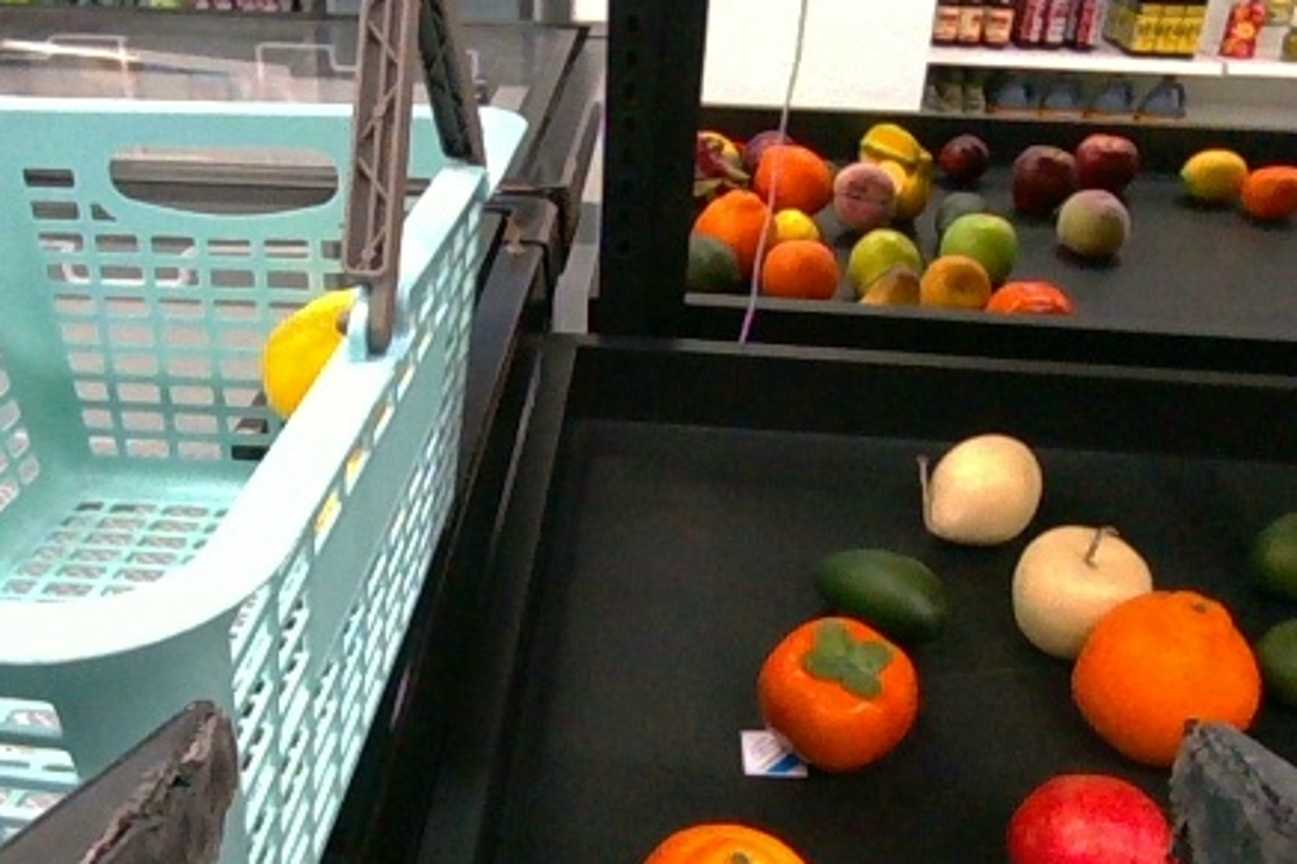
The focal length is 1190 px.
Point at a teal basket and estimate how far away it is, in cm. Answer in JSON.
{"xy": [7, 405], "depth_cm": 56.1}
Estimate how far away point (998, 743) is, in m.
0.68
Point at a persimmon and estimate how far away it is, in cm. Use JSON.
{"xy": [838, 693], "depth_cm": 63.4}
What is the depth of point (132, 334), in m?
0.57
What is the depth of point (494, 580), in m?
0.68
